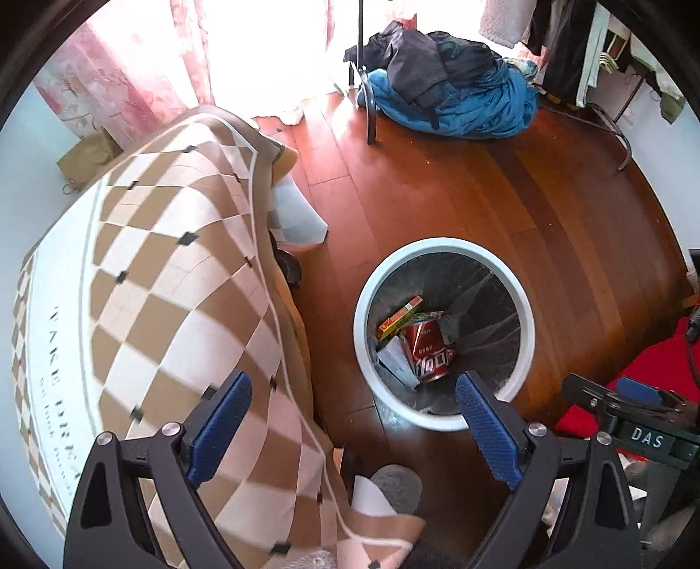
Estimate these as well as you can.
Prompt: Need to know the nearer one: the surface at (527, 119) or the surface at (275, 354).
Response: surface at (275, 354)

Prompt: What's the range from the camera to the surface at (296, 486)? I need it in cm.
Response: 16.3

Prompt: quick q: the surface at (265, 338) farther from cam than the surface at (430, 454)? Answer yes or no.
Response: no

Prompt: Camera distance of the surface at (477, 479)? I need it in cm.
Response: 48.1

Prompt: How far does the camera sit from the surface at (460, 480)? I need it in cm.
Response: 48.5

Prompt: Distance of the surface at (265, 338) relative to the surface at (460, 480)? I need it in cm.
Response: 57.4

